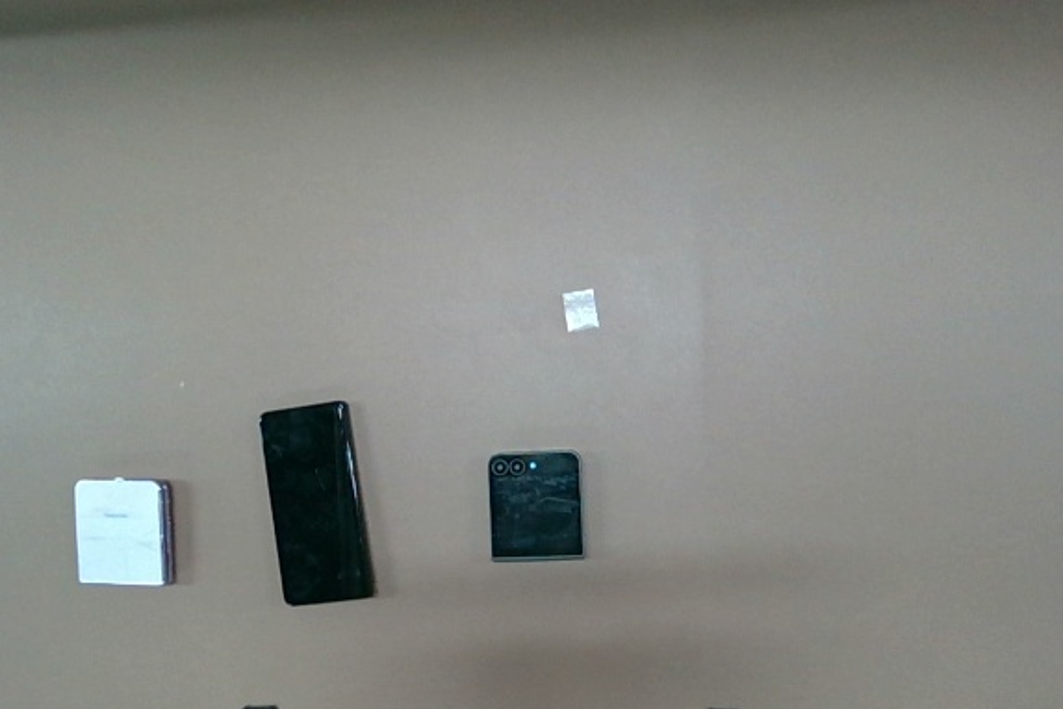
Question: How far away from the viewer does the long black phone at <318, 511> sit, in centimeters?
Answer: Estimated at 57.2 cm.

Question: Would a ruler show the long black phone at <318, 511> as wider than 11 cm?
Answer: No

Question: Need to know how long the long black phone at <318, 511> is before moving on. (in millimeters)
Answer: Maybe 156 mm.

